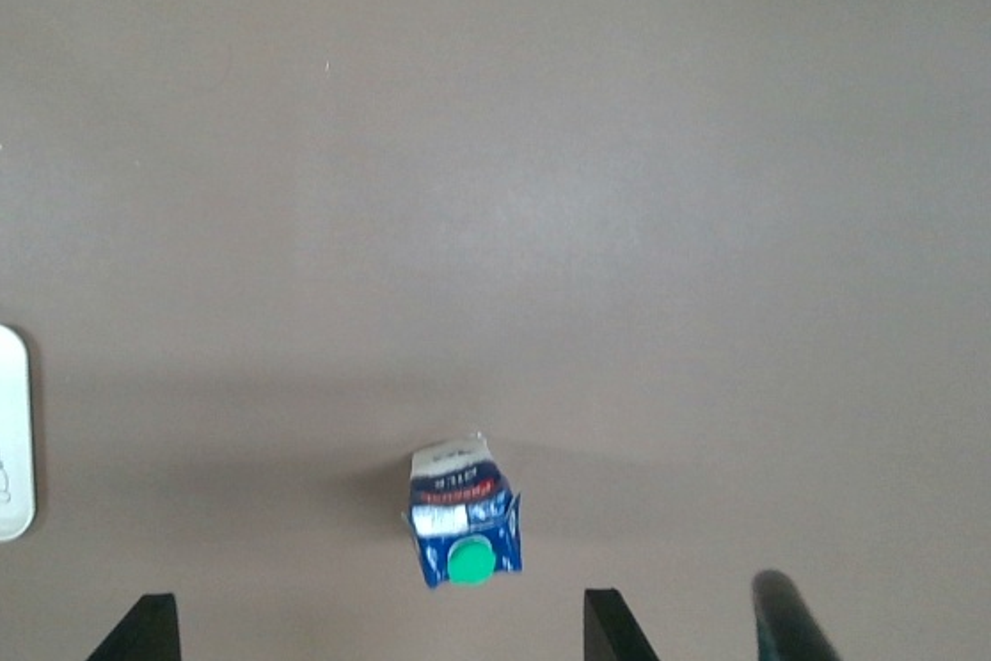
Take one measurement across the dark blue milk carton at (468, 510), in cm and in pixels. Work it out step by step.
Actual span ≈ 8.2 cm
Edges: (411, 529), (517, 495)
Span in the image = √((517 − 411)² + (529 − 495)²) = 111 px
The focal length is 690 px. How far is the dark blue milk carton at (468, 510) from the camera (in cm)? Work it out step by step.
Distance from the camera = focal length × actual span / span in the image = 690 × 8.2 / 111 = 51.0 cm
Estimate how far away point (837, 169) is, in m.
0.643
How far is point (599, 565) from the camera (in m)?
0.690
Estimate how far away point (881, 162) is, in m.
0.641
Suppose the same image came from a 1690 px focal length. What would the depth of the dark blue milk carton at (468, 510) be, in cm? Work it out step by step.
Distance from the camera = focal length × actual span / span in the image = 1690 × 8.2 / 111 = 124.8 cm
